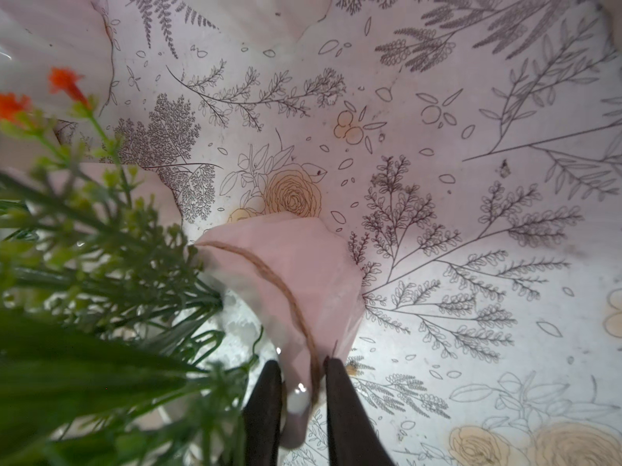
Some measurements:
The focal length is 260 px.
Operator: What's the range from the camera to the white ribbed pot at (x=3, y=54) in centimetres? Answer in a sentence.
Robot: Measured from the camera, the white ribbed pot at (x=3, y=54) is 15.0 cm away.
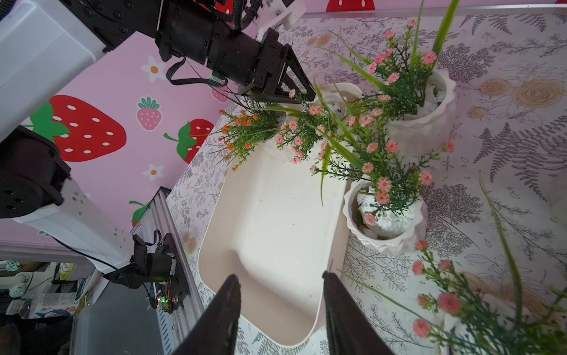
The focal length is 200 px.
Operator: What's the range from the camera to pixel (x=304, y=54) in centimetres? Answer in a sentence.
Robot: Measured from the camera, pixel (x=304, y=54) is 54.2 cm away.
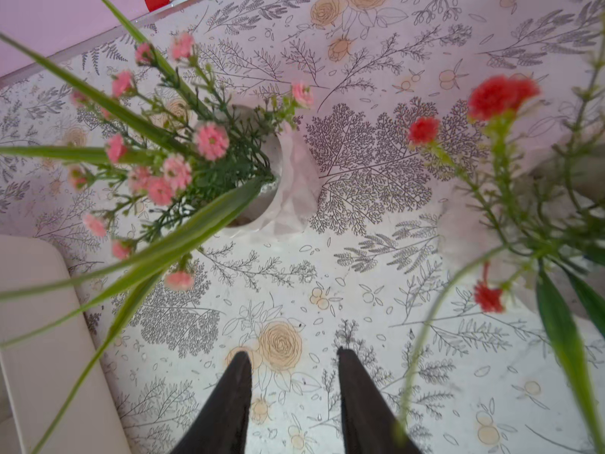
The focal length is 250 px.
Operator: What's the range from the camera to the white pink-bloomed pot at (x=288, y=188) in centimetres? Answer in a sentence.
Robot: Measured from the camera, the white pink-bloomed pot at (x=288, y=188) is 15.1 cm away.
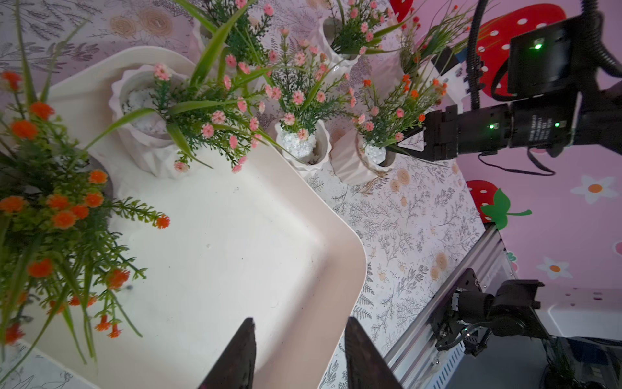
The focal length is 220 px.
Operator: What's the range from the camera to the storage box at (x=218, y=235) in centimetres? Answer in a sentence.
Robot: Measured from the camera, the storage box at (x=218, y=235) is 28.6 cm away.
